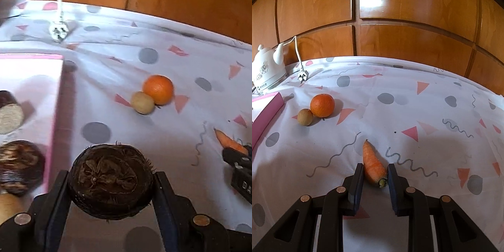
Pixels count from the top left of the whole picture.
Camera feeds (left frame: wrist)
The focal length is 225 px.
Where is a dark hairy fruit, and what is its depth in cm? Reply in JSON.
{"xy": [111, 184], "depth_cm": 10.2}
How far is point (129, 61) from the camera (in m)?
0.34
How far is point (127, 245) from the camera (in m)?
0.15
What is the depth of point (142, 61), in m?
0.35
